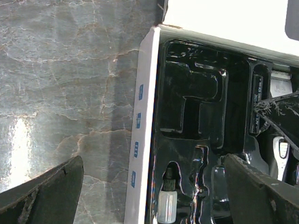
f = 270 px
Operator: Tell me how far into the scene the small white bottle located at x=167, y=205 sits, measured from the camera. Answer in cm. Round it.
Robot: 26
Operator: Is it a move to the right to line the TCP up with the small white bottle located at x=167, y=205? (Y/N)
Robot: Y
